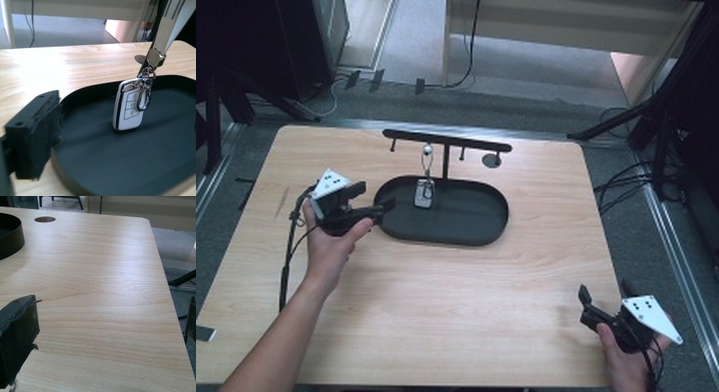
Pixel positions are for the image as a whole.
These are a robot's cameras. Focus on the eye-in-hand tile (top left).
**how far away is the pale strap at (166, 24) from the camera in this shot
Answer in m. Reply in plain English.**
Relative to the camera, the pale strap at (166, 24) sits at a depth of 0.163 metres.

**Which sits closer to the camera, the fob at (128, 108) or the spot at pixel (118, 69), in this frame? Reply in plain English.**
Of the fob at (128, 108) and the spot at pixel (118, 69), nearest the camera position is the fob at (128, 108).

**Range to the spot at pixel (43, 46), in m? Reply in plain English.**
Looking through the camera, the spot at pixel (43, 46) is about 1.682 metres away.

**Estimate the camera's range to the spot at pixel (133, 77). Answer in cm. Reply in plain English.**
The camera sees the spot at pixel (133, 77) at a depth of 33.9 centimetres.

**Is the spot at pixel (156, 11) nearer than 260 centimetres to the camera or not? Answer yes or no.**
yes

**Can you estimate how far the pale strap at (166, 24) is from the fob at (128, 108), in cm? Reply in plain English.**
distance from the fob at (128, 108) to the pale strap at (166, 24) is roughly 9.9 centimetres

